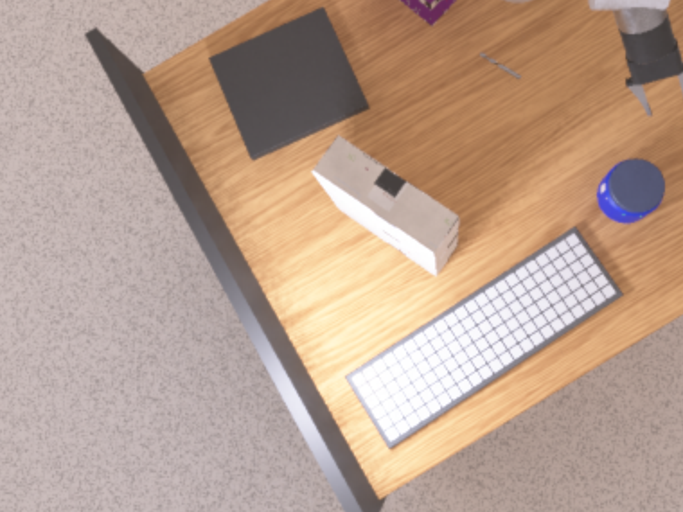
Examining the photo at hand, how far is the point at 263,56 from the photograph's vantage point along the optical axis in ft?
4.61

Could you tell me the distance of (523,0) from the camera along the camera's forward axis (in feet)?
4.53

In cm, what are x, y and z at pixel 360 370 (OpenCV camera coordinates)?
(3.0, 17.9, 133.5)

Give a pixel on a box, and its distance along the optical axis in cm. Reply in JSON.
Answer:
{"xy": [288, 83], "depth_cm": 139.5}

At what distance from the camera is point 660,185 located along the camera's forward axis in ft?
4.04

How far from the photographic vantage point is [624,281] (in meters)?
1.31

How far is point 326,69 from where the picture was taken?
139.0cm

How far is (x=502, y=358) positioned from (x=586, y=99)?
443mm

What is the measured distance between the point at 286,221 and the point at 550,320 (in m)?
0.45

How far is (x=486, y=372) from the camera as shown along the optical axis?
1.31 metres

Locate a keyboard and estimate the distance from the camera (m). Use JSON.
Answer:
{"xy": [482, 336], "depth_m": 1.317}

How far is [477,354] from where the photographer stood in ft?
4.32

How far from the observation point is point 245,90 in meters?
1.40

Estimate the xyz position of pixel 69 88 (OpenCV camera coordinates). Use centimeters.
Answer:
(-77.4, -47.5, 241.3)
